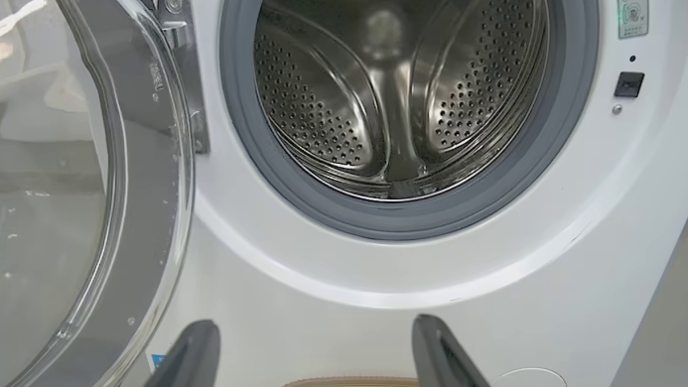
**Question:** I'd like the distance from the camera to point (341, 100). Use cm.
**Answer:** 75.5

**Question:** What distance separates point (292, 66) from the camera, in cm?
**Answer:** 73.3

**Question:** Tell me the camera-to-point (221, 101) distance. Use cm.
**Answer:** 43.0

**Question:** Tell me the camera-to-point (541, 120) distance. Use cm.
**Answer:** 45.5

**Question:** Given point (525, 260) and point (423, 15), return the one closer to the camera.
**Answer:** point (525, 260)

